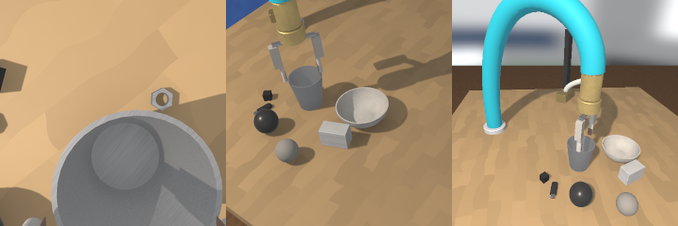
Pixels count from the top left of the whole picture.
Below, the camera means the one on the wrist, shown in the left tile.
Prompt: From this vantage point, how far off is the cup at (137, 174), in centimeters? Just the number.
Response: 24.1

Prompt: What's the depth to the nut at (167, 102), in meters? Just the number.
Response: 0.233

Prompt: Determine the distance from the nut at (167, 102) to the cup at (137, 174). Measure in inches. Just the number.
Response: 2.6

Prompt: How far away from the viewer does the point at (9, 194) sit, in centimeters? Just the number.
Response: 24.3

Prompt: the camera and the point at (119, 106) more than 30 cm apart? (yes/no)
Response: no

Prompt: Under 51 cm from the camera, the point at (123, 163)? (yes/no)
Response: yes

